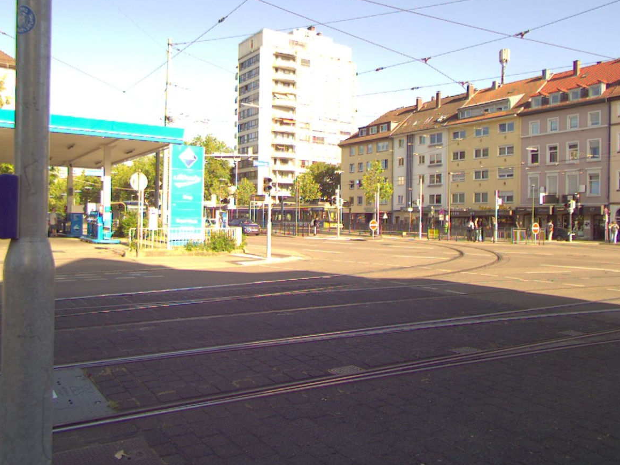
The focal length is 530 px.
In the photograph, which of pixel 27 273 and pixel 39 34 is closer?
pixel 39 34

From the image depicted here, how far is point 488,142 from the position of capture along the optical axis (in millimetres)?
69162

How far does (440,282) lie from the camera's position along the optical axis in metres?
11.6

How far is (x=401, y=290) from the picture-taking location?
32.9ft

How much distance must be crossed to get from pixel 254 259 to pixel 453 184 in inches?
2381

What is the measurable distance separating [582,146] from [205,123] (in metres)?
45.1

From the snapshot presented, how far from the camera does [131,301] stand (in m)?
7.98

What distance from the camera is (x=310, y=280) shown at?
36.6 ft

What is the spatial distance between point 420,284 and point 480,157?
63.2m

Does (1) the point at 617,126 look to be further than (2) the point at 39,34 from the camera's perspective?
Yes

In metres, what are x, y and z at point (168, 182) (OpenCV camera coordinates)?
(-5.31, -1.79, 19.17)

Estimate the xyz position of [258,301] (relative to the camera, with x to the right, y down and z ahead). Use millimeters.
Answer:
(-824, 1036, 8145)

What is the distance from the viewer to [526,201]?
64.0m

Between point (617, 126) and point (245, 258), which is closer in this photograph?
point (245, 258)

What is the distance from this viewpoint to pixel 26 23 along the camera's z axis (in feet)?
4.79

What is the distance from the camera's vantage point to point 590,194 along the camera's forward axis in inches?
2337

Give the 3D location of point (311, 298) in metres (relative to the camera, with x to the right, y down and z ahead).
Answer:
(0.00, 1.05, 8.76)

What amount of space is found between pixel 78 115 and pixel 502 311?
18.7 meters

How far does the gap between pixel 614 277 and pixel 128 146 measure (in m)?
21.9

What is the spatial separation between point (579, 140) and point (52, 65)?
6646cm

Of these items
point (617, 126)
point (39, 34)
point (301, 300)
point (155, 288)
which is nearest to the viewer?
point (39, 34)

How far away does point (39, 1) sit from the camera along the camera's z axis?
1.60 meters

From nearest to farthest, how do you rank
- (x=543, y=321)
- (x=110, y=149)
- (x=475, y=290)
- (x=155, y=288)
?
1. (x=543, y=321)
2. (x=155, y=288)
3. (x=475, y=290)
4. (x=110, y=149)
